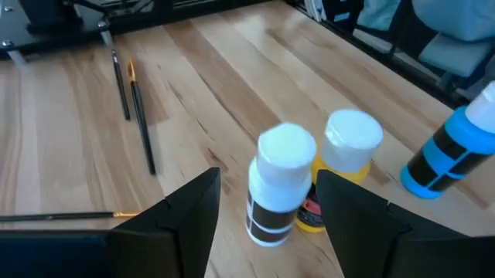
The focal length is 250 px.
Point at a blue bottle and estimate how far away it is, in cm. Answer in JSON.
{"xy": [459, 147], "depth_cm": 16.4}
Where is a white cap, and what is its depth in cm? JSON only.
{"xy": [353, 138], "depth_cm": 11.8}
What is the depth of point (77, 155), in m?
0.226
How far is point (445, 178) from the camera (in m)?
0.184
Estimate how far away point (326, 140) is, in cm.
12.6
